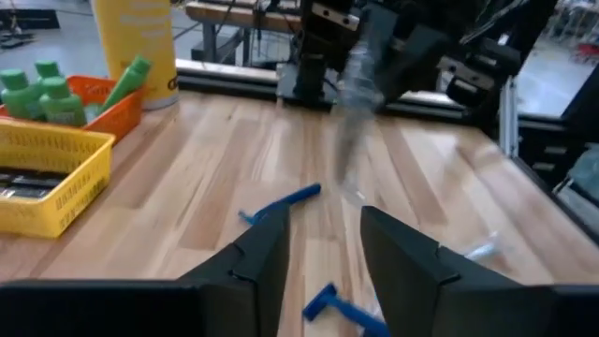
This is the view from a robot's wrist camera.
Query: Depth of the spot at pixel column 572, row 252 from the viewer? Roughly is fine.
Result: 35 cm
Query: is the spot at pixel column 380, row 271 behind the spot at pixel column 306, row 234 depth-wise
Reply YES or NO.
Result: NO
Query: Which is closer to the camera if you compare the spot at pixel column 222, row 135 and the spot at pixel column 5, row 178?
Result: The spot at pixel column 5, row 178
Query: between the spot at pixel column 207, row 232 and the spot at pixel column 374, row 255 which is further from camera
Result: The spot at pixel column 207, row 232
Query: Find the real distance, not the image one, between the spot at pixel column 222, row 135 and the spot at pixel column 5, row 178. Roughly is fine.
Result: 25 cm
Query: What is the direct line distance between the spot at pixel column 572, row 252 and the spot at pixel column 374, row 255? Roughly is fine.
Result: 40 cm
